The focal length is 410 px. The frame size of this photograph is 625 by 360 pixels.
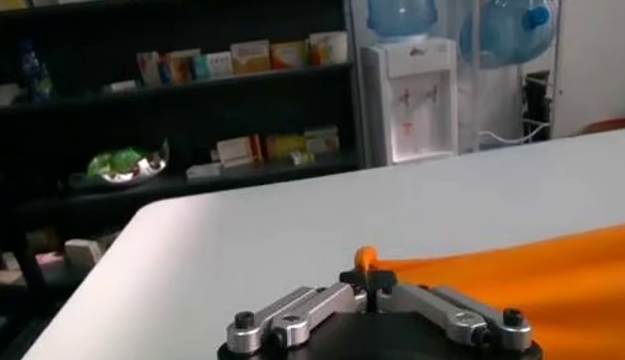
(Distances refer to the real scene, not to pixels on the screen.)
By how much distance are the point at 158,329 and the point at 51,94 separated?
1633mm

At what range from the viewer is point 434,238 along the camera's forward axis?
400 millimetres

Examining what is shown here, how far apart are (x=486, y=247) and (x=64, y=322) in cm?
38.8

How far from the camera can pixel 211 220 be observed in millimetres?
522

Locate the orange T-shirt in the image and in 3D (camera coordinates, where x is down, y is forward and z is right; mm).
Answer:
(614, 294), at (76, 251, 201)

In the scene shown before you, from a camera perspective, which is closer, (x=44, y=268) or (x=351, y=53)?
(x=351, y=53)

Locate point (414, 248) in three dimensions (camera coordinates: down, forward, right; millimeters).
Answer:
(67, 390, 100)

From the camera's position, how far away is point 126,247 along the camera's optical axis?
0.491 metres

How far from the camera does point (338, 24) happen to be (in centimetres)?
173.1

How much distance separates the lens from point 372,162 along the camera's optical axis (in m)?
1.740

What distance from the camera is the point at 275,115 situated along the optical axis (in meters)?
1.849

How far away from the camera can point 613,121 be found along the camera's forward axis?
6.493ft

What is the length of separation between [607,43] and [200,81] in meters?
1.892

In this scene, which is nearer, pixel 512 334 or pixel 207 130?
pixel 512 334

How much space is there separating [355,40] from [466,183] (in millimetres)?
1329

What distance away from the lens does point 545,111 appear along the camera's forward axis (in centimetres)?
174.0

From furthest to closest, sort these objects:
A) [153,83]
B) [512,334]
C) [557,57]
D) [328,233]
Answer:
1. [153,83]
2. [557,57]
3. [328,233]
4. [512,334]

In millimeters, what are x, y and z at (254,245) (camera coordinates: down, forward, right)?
(71, 446, -62)
